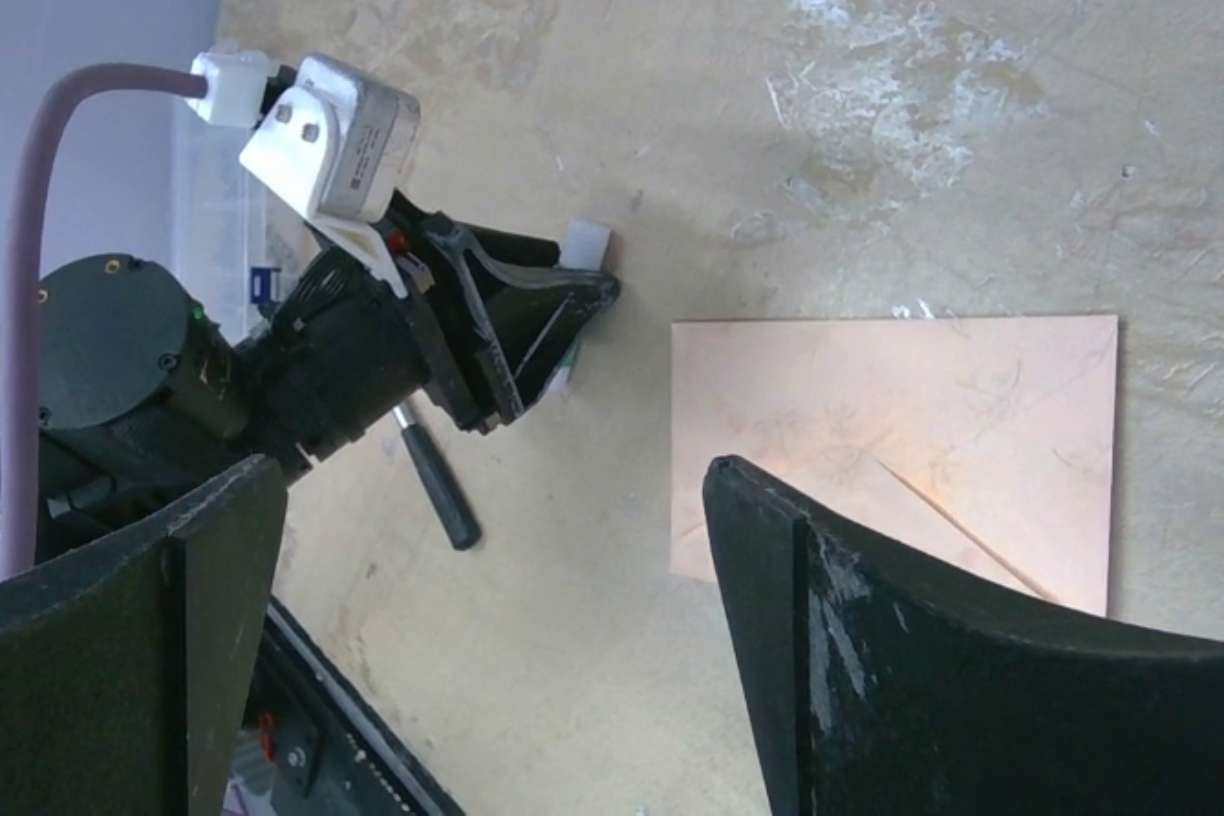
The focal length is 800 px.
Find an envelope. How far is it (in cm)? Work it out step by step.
Location: (932, 421)
Edges: (673, 462), (1112, 465)
Size in the image = sqrt((1112 - 673)^2 + (465 - 462)^2) = 439 px
Actual size: about 15.8 cm
Depth = focal length * actual size / size in the image = 800 * 15.8 / 439 = 28.8 cm
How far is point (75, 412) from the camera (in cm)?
21.3
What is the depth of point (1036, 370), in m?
0.255
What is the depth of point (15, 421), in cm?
20.6
